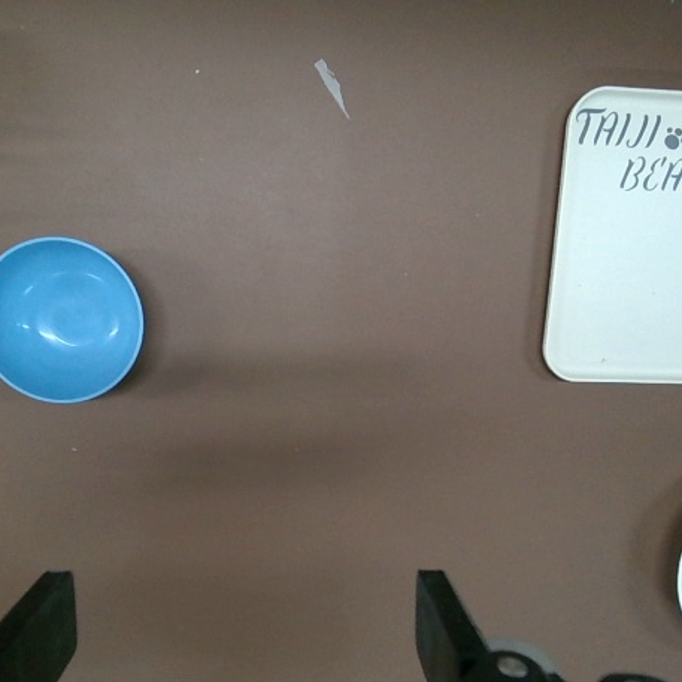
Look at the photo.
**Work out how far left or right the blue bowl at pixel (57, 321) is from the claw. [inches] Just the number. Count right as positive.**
-7.4

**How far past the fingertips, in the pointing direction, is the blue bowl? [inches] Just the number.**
13.8

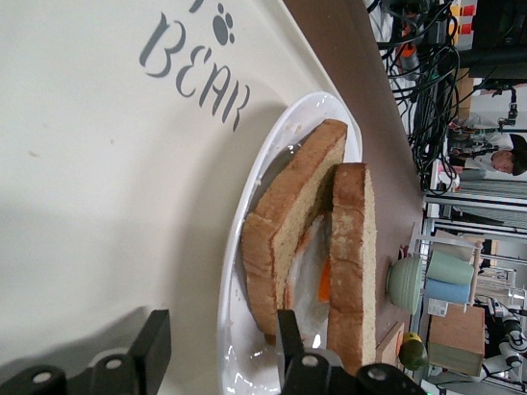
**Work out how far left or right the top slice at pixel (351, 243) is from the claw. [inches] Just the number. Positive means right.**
2.7

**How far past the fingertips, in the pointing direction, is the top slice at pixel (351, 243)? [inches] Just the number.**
1.7

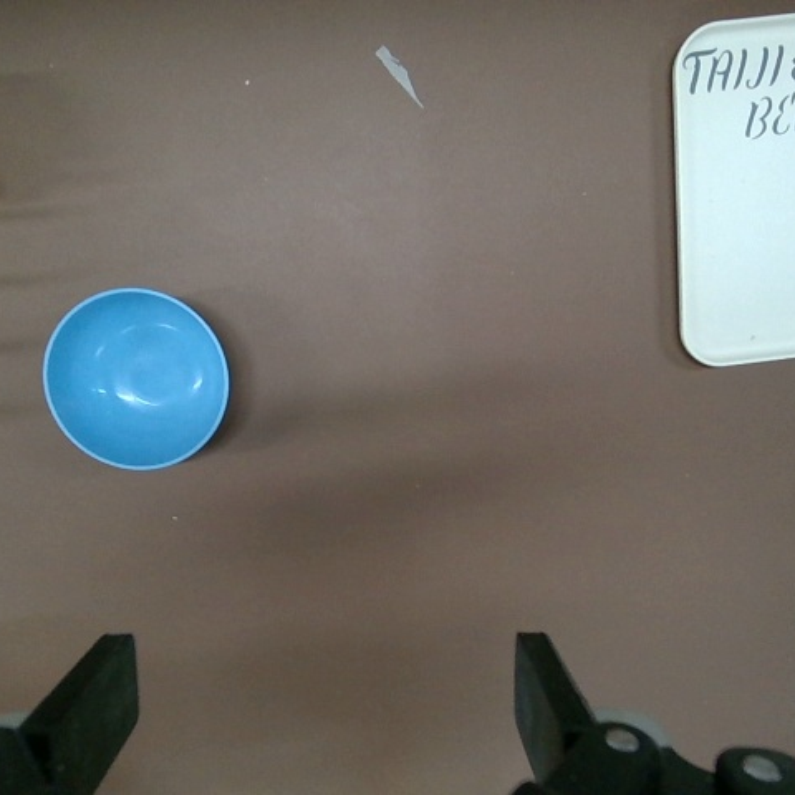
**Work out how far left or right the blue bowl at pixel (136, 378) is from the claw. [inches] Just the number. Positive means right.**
-6.9

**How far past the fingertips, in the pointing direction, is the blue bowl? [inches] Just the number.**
13.9

